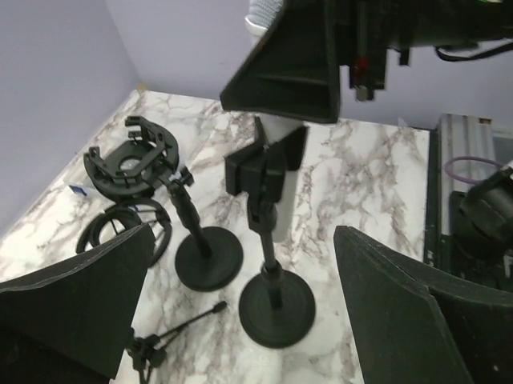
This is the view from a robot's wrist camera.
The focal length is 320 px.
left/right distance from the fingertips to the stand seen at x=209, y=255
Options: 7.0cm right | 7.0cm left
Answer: 7.0cm left
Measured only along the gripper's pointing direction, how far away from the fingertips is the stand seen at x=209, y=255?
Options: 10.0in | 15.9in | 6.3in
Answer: 6.3in
